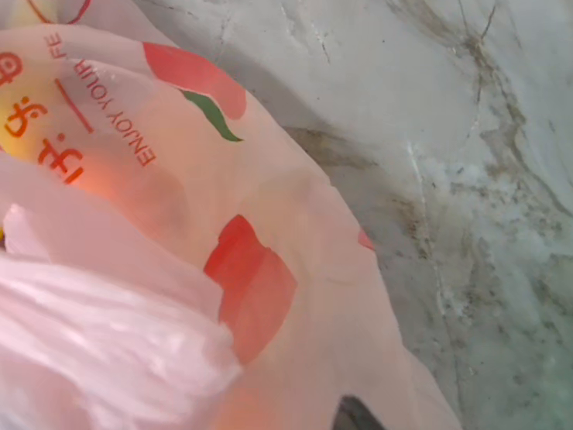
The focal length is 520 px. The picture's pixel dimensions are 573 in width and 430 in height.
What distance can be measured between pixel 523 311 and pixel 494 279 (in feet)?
0.061

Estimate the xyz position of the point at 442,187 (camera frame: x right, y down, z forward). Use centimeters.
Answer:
(8.2, -1.7, 31.3)

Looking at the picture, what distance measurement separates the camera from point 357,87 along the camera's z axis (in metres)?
0.317

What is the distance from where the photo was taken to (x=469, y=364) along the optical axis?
293 mm

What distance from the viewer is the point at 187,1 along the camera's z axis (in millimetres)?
306

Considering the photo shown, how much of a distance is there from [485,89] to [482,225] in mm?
78

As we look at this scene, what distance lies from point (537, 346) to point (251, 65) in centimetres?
19.9

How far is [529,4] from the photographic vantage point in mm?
357

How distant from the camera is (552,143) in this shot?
334 millimetres

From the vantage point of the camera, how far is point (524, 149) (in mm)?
330

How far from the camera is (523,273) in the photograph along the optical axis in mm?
311

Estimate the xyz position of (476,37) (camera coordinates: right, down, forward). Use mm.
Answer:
(114, -105, 342)

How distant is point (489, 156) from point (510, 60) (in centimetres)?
6.3

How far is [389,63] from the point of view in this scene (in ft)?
1.067

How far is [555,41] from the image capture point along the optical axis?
0.353m

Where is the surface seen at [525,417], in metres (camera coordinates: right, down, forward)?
(0.107, 0.086, 0.293)
